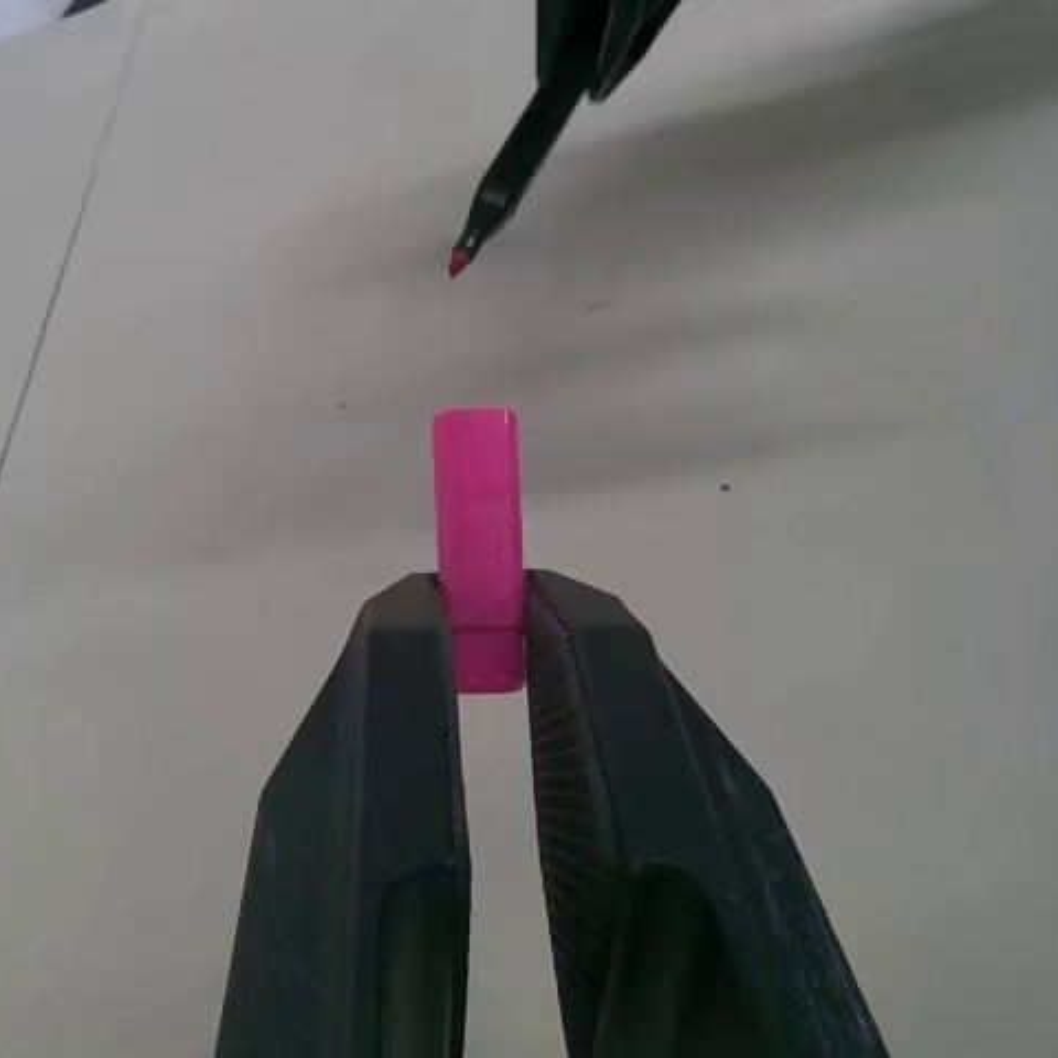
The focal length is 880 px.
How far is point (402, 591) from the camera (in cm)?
9.5
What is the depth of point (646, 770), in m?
0.065
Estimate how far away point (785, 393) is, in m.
0.218
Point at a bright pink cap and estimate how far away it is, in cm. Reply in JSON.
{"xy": [474, 439], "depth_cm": 9.8}
